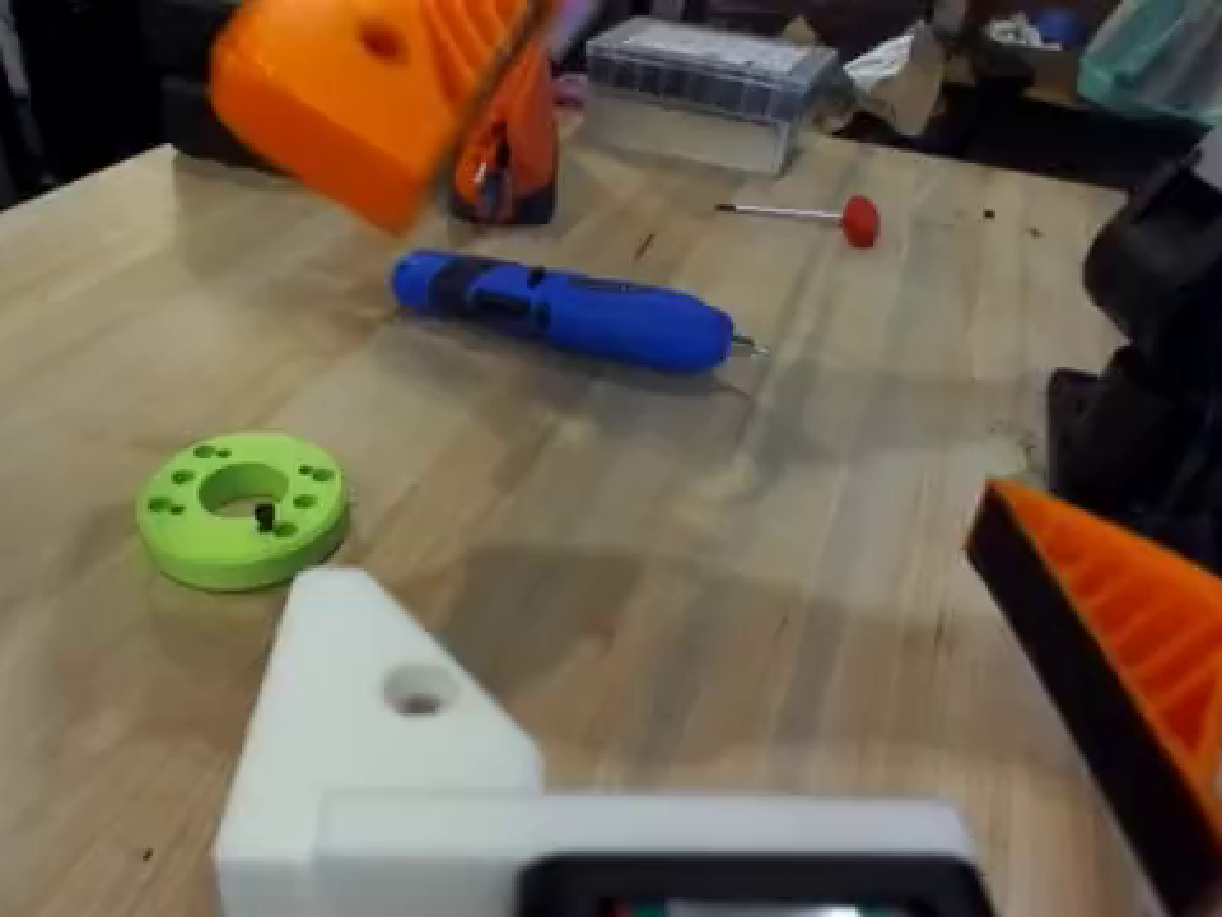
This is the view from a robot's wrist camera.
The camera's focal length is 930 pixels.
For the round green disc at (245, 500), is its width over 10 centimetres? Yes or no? No.
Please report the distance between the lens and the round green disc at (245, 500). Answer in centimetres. It's about 42.4 centimetres away.
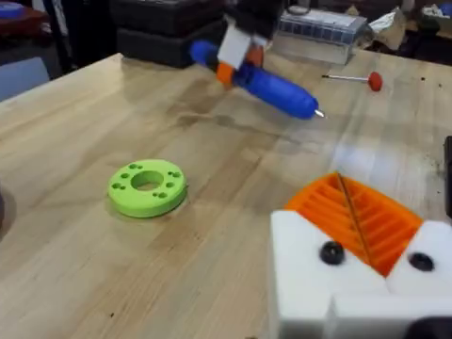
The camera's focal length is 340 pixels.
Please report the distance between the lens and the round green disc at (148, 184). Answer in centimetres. It's about 42.5 centimetres away.
